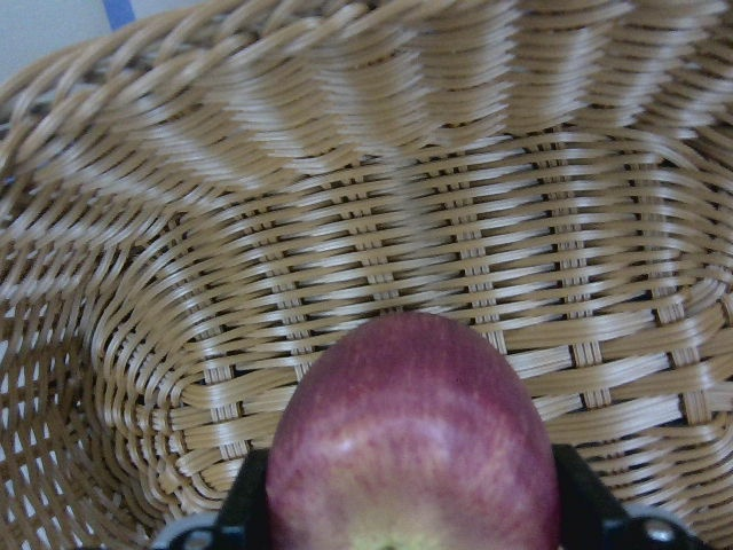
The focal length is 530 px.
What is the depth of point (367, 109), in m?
0.151
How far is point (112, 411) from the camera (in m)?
0.195
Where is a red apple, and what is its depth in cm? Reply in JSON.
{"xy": [410, 444], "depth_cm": 12.0}
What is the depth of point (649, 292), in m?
0.175
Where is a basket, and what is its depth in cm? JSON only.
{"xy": [237, 180], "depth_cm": 17.3}
